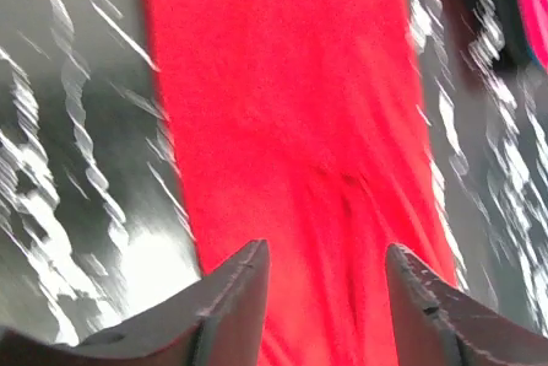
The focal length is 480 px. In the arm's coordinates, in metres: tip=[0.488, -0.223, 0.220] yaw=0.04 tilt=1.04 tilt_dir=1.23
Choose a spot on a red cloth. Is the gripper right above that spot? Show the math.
Red cloth: at (288, 80)
Spot straight below the gripper: (162, 236)
Error right in the image: about 0.088 m
Error up in the image: about 0.121 m
Image right, in the arm's axes = (cos(yaw), sin(yaw)) = (cos(0.04), sin(0.04)) = (0.999, 0.040)
Image up, in the arm's axes = (-sin(yaw), cos(yaw)) = (-0.040, 0.999)
Move = error right * image right + error up * image up = 0.088 * (0.999, 0.040) + 0.121 * (-0.040, 0.999) = (0.083, 0.124) m
New position = tip + move = (0.488, -0.223) + (0.083, 0.124) = (0.571, -0.099) m
Distance to move = sqrt(0.083^2 + 0.124^2) = 0.149 m
Lined up (within 0.02 m)? 0.149 >= 0.02, so no
